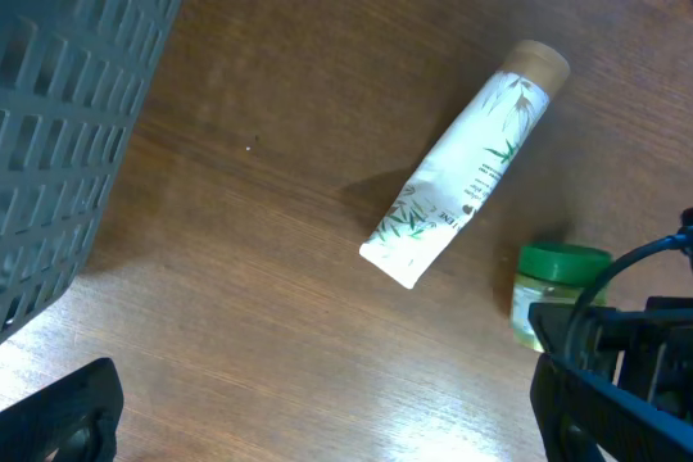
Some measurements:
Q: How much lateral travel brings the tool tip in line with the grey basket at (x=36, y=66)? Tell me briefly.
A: Looks like 13 centimetres left.
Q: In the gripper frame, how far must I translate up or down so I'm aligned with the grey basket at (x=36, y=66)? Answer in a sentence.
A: Go 6 centimetres up.
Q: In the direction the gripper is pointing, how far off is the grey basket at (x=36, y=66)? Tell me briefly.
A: 12 centimetres ahead.
